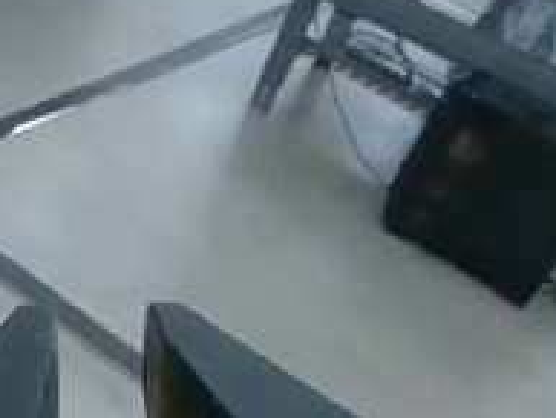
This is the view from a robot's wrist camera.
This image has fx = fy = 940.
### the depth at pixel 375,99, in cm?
355.3

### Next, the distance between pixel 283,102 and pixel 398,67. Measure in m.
0.389

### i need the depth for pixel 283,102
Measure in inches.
133.6

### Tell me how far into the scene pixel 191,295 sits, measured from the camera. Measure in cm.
237.1

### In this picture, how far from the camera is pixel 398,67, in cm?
330.9

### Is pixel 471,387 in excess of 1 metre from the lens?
yes

